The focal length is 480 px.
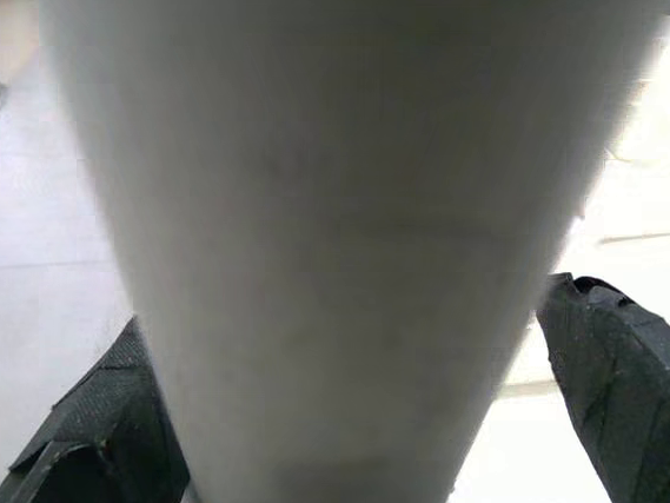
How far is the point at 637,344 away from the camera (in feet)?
0.236

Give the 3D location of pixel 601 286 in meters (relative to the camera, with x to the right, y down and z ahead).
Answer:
(0.049, 0.006, 0.086)

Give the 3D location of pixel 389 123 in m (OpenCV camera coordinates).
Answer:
(0.007, -0.016, 0.058)

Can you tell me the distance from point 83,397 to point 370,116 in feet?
0.194

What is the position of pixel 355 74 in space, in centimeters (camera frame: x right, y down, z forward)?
(0.2, -2.2, 5.8)

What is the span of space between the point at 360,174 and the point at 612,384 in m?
0.052

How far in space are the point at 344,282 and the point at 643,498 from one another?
0.053 meters

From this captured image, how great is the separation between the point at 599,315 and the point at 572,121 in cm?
3.7

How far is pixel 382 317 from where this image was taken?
61 millimetres

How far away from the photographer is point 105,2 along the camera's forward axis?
0.067m

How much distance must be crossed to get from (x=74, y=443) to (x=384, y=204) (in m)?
0.050

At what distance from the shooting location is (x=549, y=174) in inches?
2.45

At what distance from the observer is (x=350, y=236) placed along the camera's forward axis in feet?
0.200

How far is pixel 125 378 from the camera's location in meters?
0.069

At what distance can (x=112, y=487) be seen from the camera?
0.066m

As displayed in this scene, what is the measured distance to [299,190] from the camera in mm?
63

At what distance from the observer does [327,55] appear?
0.057m

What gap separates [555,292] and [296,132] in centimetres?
6.0
